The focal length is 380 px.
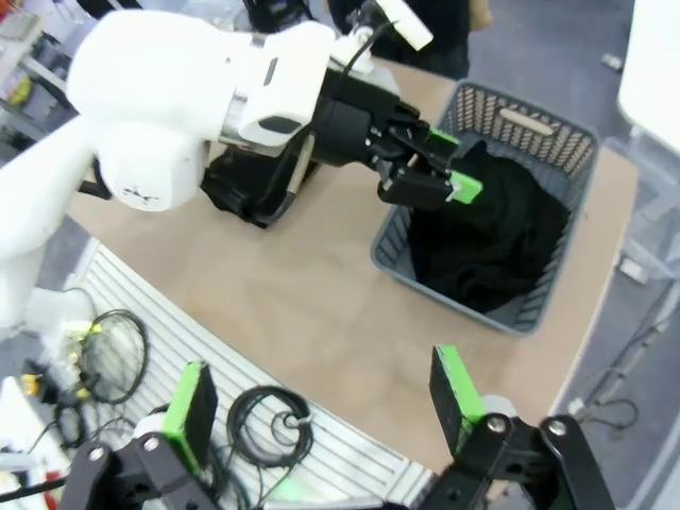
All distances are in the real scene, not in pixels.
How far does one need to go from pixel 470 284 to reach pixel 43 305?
0.94 metres

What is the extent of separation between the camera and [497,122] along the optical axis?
537 millimetres

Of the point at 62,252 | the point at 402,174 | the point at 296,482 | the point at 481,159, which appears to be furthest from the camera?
the point at 62,252

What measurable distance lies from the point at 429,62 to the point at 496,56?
1.12 m

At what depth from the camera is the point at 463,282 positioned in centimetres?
48.9

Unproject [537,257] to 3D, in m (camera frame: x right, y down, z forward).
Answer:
(0.257, -0.009, 0.458)

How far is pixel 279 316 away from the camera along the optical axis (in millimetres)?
614

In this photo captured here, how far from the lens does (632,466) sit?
1.07m

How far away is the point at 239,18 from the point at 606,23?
2165 mm

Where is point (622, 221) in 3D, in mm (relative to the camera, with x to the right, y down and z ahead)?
(456, -69, 503)

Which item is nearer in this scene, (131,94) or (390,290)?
(131,94)

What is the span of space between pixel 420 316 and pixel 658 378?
4.448 ft

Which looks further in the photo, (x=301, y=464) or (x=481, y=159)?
(x=301, y=464)

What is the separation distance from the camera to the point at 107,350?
86.0cm

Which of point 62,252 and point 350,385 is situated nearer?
point 350,385

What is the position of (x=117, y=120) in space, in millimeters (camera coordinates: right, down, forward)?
(-147, -96, 215)

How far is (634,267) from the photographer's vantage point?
1.24 meters

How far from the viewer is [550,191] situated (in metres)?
0.54

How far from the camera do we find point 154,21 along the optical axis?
0.18m

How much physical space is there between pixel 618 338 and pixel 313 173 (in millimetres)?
1356

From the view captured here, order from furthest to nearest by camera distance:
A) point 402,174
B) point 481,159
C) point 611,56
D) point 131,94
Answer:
point 611,56, point 481,159, point 402,174, point 131,94

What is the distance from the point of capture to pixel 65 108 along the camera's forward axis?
2.40m

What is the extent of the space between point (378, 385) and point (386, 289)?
144mm
